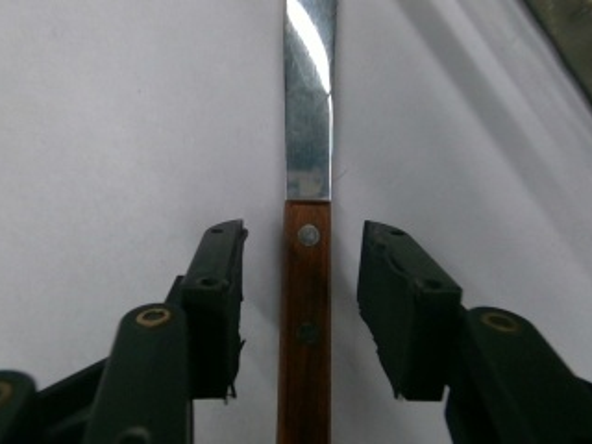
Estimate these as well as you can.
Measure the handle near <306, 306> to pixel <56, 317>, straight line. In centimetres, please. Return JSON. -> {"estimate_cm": 7.4}
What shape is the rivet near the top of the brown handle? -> Round
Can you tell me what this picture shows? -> A flat-bladed tool that looks like a knife, with a brown handle, lies on a pale surface between two dark gripper fingers.
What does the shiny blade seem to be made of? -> It seems to be made of metal.
